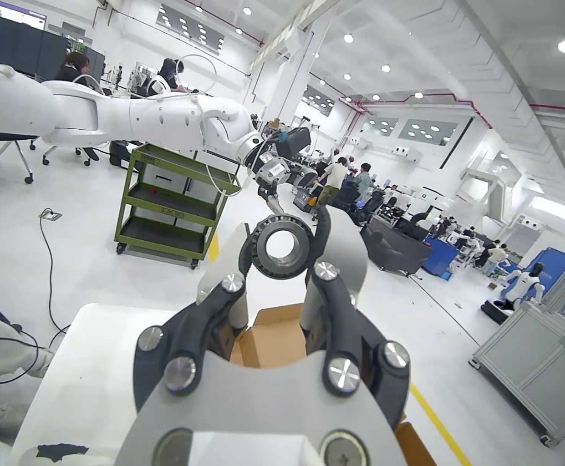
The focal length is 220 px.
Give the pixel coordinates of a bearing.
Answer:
(259, 250)

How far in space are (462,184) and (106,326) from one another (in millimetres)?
7172

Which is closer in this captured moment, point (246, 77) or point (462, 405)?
point (462, 405)

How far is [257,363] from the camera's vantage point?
0.539 m

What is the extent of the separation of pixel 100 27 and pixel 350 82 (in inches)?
265.96

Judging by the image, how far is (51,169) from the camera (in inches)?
74.11

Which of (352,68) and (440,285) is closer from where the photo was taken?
(440,285)

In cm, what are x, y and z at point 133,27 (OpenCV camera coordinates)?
(-389.9, -539.1, 488.8)

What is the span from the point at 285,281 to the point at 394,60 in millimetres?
5146

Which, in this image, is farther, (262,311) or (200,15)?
(200,15)

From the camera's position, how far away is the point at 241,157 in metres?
0.439

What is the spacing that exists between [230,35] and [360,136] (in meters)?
4.636

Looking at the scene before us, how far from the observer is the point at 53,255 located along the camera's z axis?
1.188m

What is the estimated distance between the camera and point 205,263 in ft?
5.772

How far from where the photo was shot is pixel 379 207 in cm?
370.0

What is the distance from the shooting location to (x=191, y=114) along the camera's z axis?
1.285ft

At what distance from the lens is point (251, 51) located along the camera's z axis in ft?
18.561

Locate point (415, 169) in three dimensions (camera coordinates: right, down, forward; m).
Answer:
(3.703, -1.759, 5.997)
